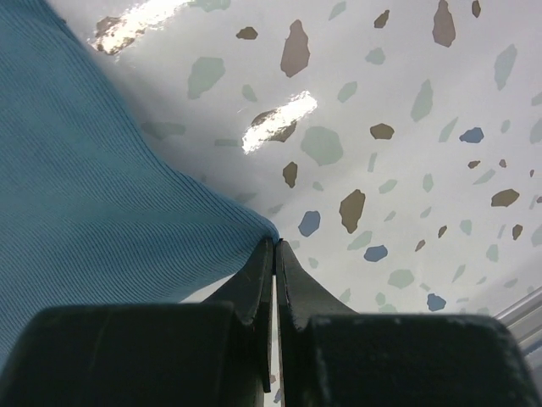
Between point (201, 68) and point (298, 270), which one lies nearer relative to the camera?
point (298, 270)

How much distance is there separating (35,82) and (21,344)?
0.130 m

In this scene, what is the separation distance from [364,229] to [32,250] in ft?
0.552

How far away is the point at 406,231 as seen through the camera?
20.4 cm

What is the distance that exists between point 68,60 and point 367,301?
0.672ft

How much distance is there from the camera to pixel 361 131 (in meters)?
0.170

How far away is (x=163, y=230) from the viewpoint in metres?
0.152

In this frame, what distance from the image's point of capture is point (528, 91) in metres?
0.184

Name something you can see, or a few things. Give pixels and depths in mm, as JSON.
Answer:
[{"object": "cloth", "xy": [128, 213], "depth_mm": 147}]

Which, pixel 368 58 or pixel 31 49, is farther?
pixel 368 58

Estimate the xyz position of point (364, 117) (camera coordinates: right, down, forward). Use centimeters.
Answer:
(4.4, -4.6, 16.7)

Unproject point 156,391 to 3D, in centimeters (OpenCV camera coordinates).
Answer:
(-1.1, 1.6, 2.9)

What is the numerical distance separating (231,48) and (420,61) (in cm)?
9.2

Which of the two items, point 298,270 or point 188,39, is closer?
point 298,270

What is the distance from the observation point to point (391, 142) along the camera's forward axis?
0.580 feet

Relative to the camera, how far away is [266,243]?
0.138 metres

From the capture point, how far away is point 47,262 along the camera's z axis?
0.495 feet

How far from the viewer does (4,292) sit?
0.156 metres
